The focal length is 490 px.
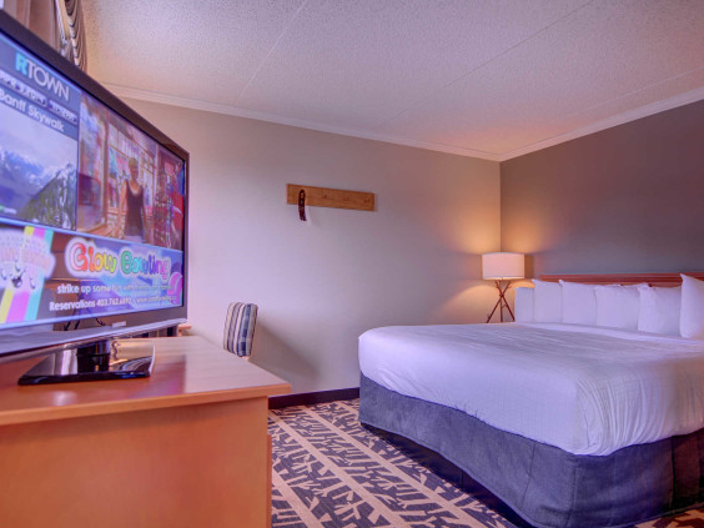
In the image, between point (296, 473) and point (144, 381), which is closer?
point (144, 381)

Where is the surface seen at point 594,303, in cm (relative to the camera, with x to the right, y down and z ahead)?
(205, 34, 392)

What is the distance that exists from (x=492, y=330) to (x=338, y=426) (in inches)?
55.4

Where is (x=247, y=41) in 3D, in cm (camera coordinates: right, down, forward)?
(-65, -142, 317)

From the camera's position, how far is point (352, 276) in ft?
15.8

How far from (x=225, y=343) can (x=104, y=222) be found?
111 inches

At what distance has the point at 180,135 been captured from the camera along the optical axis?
420cm

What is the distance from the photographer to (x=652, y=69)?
3253 mm

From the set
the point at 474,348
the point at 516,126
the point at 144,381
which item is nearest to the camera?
the point at 144,381

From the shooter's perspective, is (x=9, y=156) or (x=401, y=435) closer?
(x=9, y=156)

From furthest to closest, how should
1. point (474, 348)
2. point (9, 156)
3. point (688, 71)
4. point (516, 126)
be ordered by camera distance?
point (516, 126) > point (688, 71) > point (474, 348) > point (9, 156)

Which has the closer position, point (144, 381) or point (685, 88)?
point (144, 381)

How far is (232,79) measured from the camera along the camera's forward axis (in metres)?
3.76

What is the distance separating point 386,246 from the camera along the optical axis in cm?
498

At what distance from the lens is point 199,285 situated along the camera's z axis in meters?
4.16

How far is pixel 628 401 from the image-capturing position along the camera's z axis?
195 centimetres

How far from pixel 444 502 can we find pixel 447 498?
0.05 metres

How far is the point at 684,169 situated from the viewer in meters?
3.65

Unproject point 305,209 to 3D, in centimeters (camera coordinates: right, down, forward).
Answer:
(-42, -51, 461)

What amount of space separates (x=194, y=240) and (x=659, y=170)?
3.94 metres

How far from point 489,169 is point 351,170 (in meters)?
1.83

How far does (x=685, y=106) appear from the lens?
12.0 ft

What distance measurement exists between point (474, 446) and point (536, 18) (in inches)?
94.1
